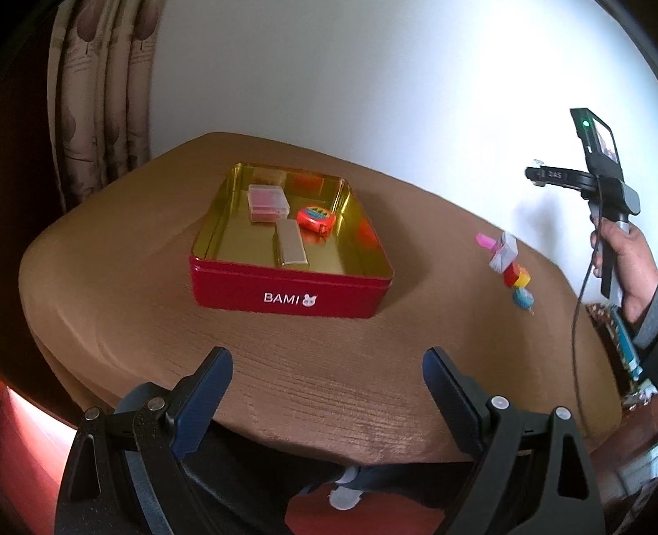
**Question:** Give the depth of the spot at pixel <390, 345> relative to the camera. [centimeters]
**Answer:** That's 25.1 cm.

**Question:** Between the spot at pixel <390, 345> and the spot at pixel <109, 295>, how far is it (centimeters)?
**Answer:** Estimated: 30.1 cm.

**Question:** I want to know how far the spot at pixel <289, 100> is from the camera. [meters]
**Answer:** The depth is 0.515 m.

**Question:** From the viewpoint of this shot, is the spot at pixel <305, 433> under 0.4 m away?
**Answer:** Yes.

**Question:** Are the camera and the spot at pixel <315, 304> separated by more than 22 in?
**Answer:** No.

